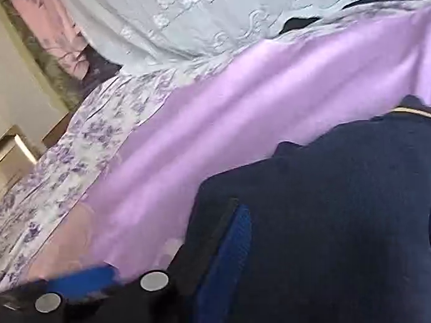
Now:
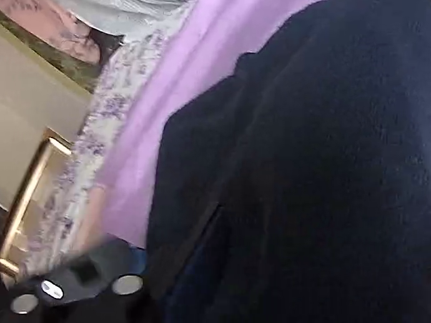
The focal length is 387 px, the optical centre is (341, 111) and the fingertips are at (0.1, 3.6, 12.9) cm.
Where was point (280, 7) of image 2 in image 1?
[310, 106]
